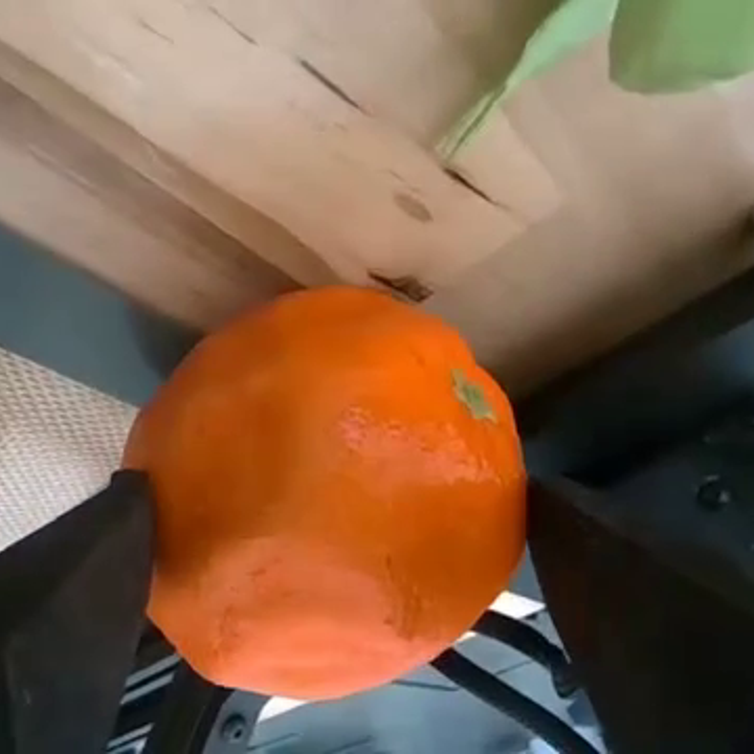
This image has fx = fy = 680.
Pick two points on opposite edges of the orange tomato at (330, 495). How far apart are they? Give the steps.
Real span: about 6.3 cm
Opposite edges: (306, 290), (354, 692)
Span in the image = sqrt((354 - 306)^2 + (692 - 290)^2) = 405 px
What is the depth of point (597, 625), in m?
0.09
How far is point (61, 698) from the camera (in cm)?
7.1
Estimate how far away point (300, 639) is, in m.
0.10
